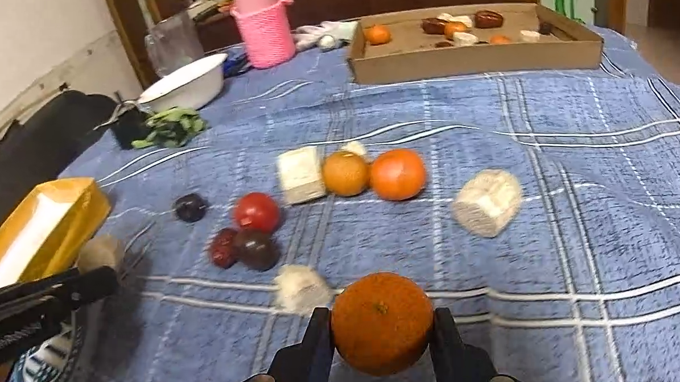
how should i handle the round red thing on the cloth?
grip it gently so it doesn't squash or roll
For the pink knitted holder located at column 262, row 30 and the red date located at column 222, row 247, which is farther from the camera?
The pink knitted holder.
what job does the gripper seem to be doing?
picking up and moving food items
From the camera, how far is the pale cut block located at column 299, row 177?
21.9 cm.
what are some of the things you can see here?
round fruit, pale chunks, a cardboard tray, plaid cloth
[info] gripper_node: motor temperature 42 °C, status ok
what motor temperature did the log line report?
the log line reported a motor temperature of 42 °c.
